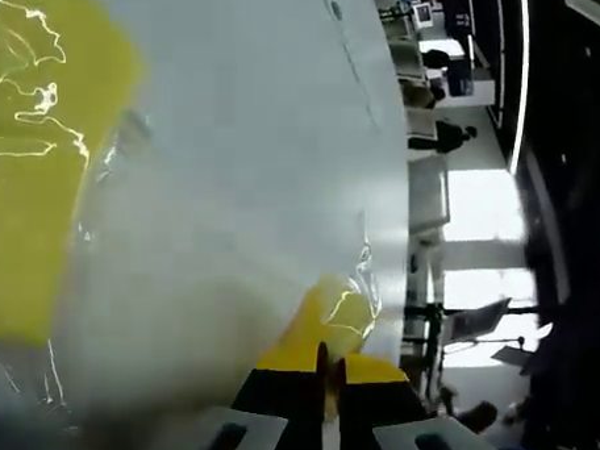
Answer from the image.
Could you check if point (186, 313) is closer to the camera than 0.2 m? Return JSON.
Answer: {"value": true}
Could you check if point (473, 133) is closer to the camera than 2 m? Return JSON.
Answer: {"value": false}
Could you check if point (512, 201) is closer to the camera than 2 m? Return JSON.
Answer: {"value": false}
Could you check if point (284, 358) is closer to the camera than 0.15 m? Return JSON.
Answer: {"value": true}
Could you check if point (226, 100) is closer to the camera than 0.4 m? Return JSON.
Answer: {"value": true}
